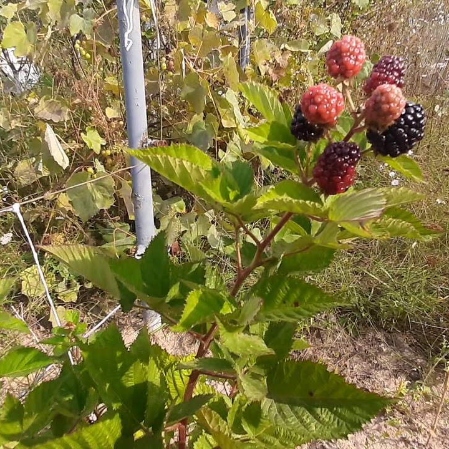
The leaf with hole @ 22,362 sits 33.9 cm from the camera.
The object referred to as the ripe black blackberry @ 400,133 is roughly 2.9 cm long.
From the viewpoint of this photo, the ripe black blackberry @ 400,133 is 25.8 cm away.
